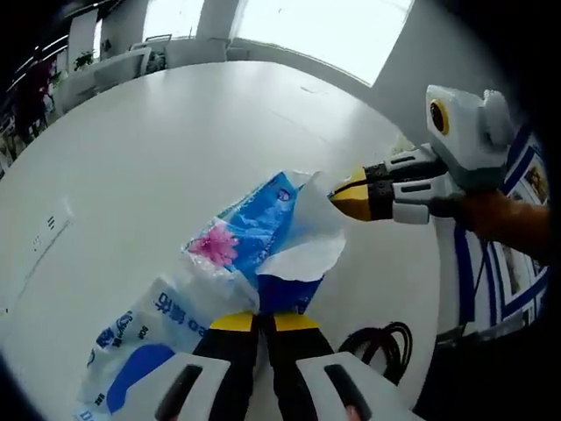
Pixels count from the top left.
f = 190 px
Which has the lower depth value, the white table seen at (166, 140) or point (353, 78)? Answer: the white table seen at (166, 140)
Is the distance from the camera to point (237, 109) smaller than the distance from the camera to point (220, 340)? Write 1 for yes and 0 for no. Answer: 0
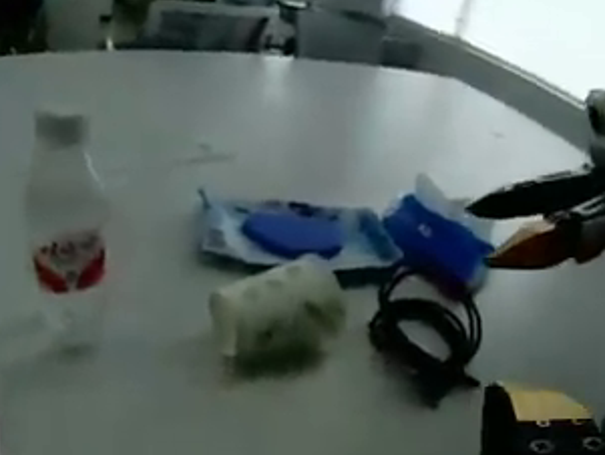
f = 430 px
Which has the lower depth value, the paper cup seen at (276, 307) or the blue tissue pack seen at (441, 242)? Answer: the paper cup
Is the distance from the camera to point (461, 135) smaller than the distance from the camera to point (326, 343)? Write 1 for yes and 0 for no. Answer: 0
